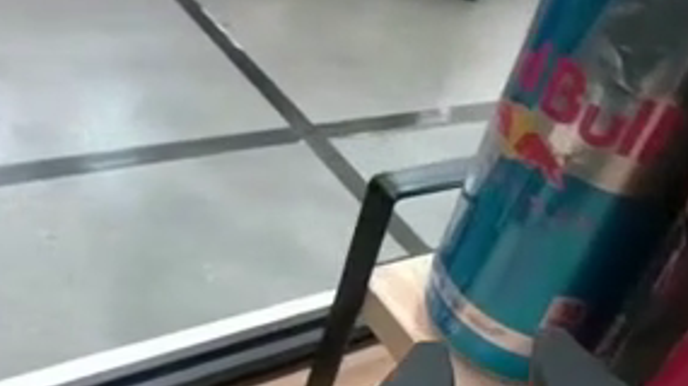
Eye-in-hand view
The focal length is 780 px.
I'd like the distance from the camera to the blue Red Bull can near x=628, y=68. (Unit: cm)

~15.4 centimeters

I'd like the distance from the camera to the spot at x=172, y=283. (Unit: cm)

~161.1 centimeters

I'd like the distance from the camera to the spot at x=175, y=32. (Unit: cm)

~251.4 centimeters

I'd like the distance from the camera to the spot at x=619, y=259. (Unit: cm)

~17.7 centimeters

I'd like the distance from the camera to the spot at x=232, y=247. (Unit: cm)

~175.0 centimeters

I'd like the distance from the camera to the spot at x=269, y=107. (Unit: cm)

~228.2 centimeters

